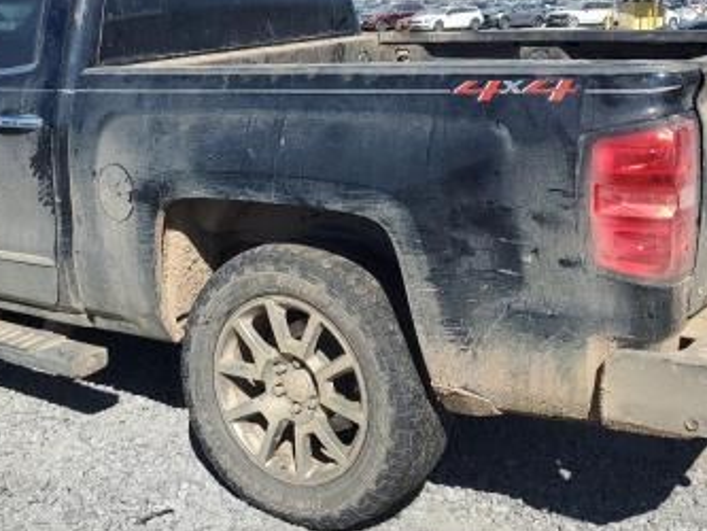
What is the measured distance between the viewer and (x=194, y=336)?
3858mm

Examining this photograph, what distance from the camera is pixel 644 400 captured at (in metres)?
3.13

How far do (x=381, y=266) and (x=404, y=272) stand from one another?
0.39m

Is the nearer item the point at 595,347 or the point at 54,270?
the point at 595,347

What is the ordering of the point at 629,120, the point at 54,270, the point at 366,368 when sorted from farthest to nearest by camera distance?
the point at 54,270 > the point at 366,368 > the point at 629,120

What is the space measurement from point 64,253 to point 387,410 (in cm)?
140

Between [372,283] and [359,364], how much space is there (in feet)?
0.83

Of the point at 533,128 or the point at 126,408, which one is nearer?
the point at 533,128

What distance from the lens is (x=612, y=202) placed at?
3040 millimetres

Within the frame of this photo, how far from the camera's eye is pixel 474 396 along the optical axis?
337 cm

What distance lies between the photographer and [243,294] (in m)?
3.73

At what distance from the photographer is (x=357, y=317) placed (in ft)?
11.5

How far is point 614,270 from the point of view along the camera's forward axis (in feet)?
10.1

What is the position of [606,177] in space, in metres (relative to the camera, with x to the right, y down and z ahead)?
(0.66, -0.23, 3.03)

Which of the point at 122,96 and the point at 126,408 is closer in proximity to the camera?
the point at 122,96

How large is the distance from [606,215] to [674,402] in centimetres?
52

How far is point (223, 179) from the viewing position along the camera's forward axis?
11.9ft

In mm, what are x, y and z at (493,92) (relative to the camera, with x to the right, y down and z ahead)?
(384, -478, 3141)

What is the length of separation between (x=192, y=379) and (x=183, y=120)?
896 mm

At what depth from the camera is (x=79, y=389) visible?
4992mm

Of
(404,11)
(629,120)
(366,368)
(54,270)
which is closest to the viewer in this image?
(629,120)

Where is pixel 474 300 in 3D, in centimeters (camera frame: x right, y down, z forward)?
(34, 10, 328)

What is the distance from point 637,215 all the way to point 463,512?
4.41 ft
